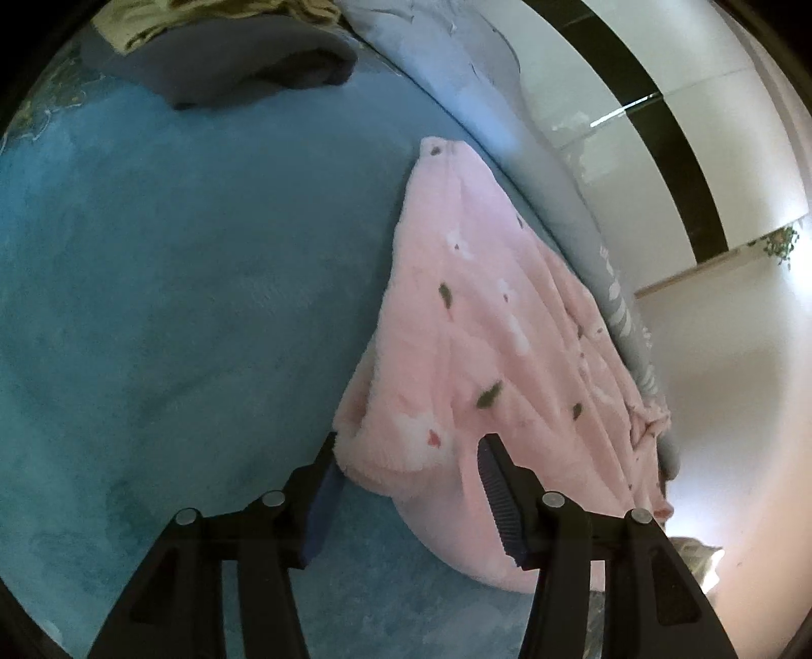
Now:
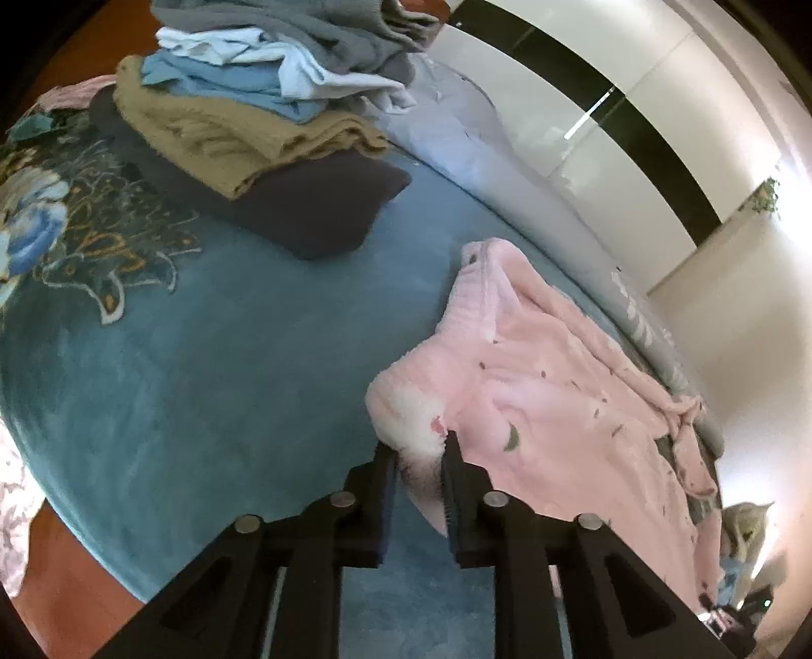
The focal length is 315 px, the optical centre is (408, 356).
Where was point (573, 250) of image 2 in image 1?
[560, 204]
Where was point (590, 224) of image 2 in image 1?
[591, 207]
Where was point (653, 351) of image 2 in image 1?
[629, 343]
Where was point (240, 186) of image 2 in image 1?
[135, 40]
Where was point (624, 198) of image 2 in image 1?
[634, 192]
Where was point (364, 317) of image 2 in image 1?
[205, 167]
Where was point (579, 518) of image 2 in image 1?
on the gripper
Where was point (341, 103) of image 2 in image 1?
out of view
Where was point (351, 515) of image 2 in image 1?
on the gripper
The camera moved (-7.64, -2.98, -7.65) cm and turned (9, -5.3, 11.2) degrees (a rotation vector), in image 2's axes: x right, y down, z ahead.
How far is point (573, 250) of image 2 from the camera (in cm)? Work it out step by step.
Match in image 1: (560, 204)
Lens distortion: too large to triangulate
Estimated depth ≈ 57.0 cm
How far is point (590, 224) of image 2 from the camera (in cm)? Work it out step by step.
Match in image 1: (591, 207)
Lens distortion: too large to triangulate
Estimated depth ≈ 153.0 cm
